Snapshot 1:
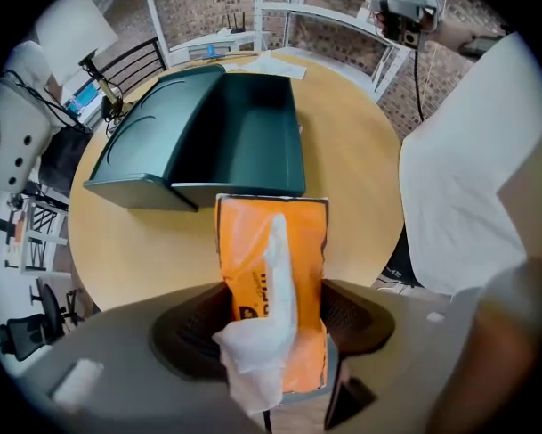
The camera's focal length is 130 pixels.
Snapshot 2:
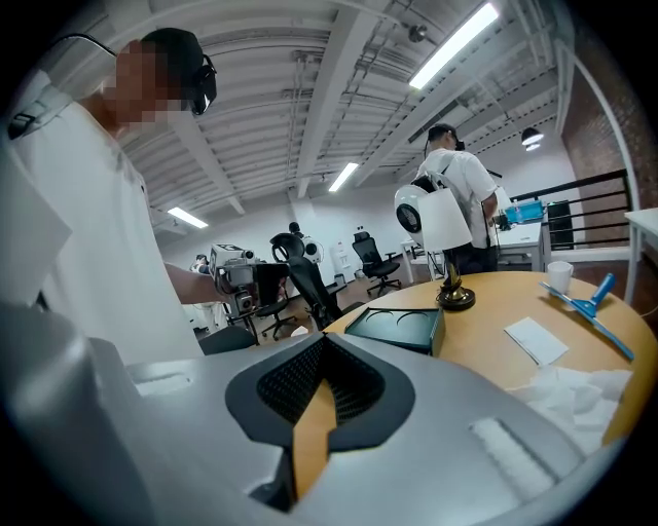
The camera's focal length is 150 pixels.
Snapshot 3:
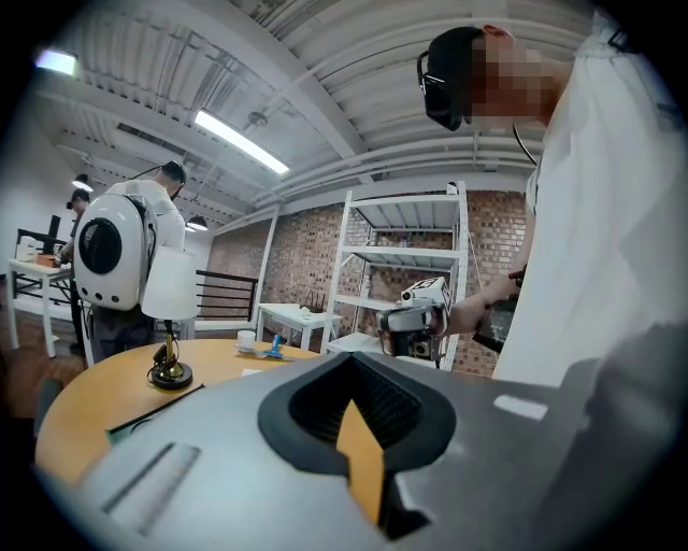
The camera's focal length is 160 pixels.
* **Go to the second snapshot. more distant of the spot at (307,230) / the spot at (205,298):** The spot at (307,230).
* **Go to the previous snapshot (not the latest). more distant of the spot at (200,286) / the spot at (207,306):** The spot at (207,306).
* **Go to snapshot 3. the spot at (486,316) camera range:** 252 millimeters.
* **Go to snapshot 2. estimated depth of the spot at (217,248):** 238 millimeters.
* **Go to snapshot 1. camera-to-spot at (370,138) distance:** 264 millimeters.
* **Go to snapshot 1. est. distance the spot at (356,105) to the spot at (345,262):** 442 millimeters.
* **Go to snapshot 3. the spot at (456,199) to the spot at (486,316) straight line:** 1498 millimeters.
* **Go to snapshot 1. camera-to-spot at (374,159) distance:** 250 millimeters.
